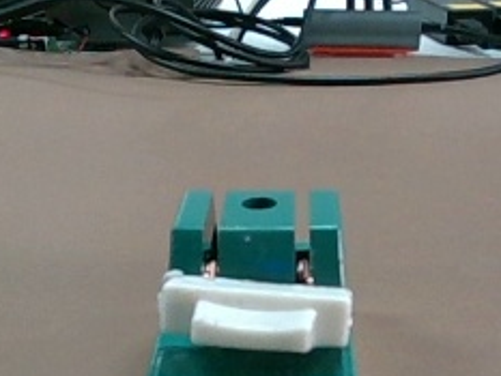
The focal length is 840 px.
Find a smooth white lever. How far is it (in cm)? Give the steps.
Pixel: (259, 312)
Edge pixels: (160, 305), (351, 325)
Size in pixels = √((351 - 160)² + (325 - 305)²) = 192 px
Actual size ≈ 3.9 cm
Distance from the camera = focal length × actual size / size in pixels = 840 × 3.9 / 192 = 17.1 cm
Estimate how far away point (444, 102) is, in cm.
51.7
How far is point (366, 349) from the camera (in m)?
0.242
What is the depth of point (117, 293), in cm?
27.5
